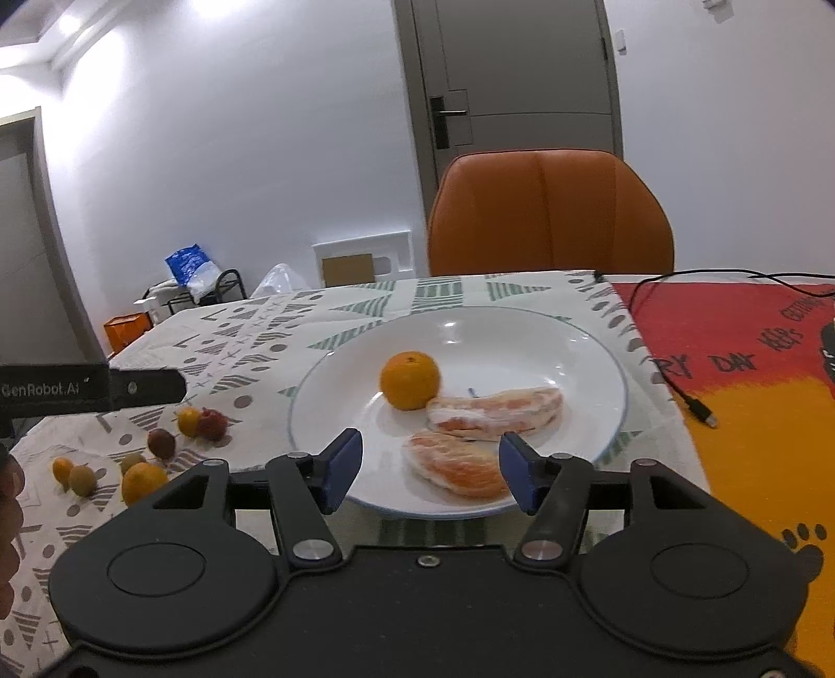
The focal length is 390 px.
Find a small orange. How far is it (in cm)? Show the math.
Pixel: (410, 377)
Endpoints: (379, 381), (440, 381)
Apparent size = 440 - 379 = 61 px
Physical size ≈ 4.1 cm
Depth = focal length * physical size / apparent size = 390 * 4.1 / 61 = 26.2 cm
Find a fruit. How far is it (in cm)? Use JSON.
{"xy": [160, 441], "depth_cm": 24.7}
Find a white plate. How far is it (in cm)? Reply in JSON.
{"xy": [485, 349], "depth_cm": 30.7}
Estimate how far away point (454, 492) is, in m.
0.20
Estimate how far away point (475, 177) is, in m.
0.69
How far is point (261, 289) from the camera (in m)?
1.66
